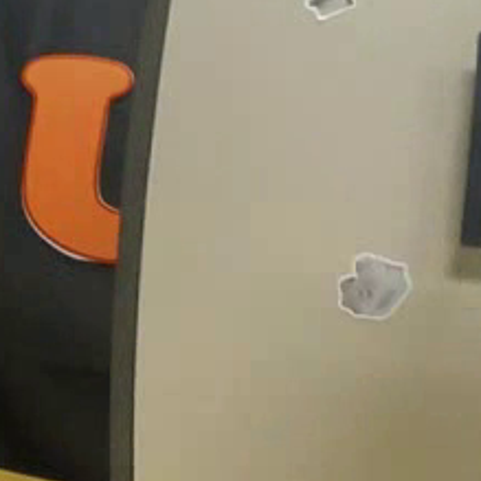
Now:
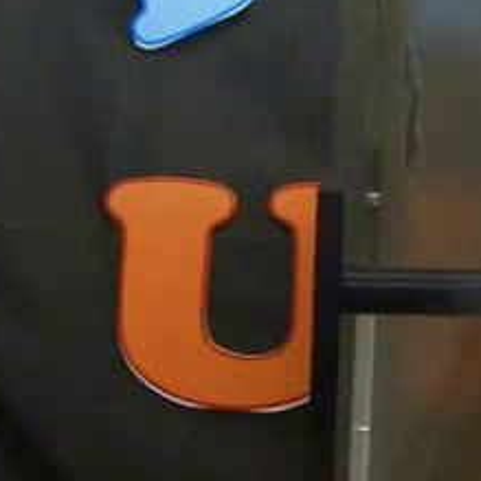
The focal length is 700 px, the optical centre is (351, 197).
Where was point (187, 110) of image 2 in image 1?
[101, 1]
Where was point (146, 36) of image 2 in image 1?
out of view
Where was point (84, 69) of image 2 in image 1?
out of view
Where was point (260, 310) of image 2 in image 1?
hidden
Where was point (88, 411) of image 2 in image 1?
out of view
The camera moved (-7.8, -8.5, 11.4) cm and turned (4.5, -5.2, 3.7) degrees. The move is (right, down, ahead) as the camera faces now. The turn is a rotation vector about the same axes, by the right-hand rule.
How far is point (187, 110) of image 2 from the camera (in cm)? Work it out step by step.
In image 1: (101, 1)
Lens distortion: too large to triangulate
Depth ≈ 72.4 cm
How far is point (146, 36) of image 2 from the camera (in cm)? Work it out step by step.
In image 1: out of view, so can't triangulate
Depth ≈ 73.8 cm
